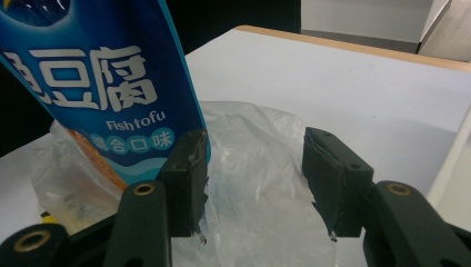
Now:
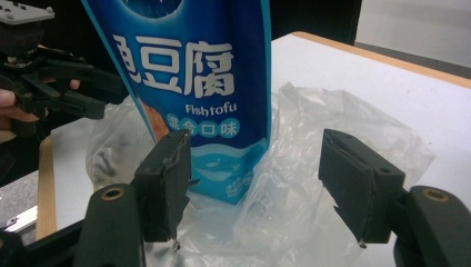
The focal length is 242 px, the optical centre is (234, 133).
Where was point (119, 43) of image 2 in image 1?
[13, 62]
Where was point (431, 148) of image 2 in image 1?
[376, 122]
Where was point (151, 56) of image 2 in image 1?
[54, 71]
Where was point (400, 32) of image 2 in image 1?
[339, 16]
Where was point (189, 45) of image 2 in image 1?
[92, 53]
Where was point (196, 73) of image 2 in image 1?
[107, 85]
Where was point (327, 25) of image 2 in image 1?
[271, 16]
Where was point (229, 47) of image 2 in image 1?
[137, 49]
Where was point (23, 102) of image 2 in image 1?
out of view
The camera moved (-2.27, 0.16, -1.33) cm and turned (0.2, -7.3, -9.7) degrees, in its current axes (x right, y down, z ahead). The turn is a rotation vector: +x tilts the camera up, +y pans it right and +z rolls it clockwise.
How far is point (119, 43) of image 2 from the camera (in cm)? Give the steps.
In image 1: (13, 62)
Lens distortion: small
Without the rotation = (13, 62) rotated by (-0.2, 7.3, 9.7) degrees = (77, 39)
Disparity in x = 77 - 119 = -42 px
Pixels from centre = 77 - 234 = -157 px
Depth = (focal length * move right - pixels from centre * move ahead) / disparity = (242 * (-2.27) - (-157) * (-1.33)) / (-42) = (-549.34 - 208.81) / (-42) = -758.15 / (-42) = 18.1 cm
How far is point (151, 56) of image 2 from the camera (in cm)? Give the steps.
In image 1: (54, 71)
Lens distortion: small
Without the rotation = (54, 71) rotated by (-0.2, 7.3, 9.7) degrees = (109, 52)
Disparity in x = 109 - 151 = -42 px
Pixels from centre = 109 - 234 = -125 px
Depth = (focal length * move right - pixels from centre * move ahead) / disparity = (242 * (-2.27) - (-125) * (-1.33)) / (-42) = (-549.34 - 166.25) / (-42) = -715.59 / (-42) = 17.0 cm
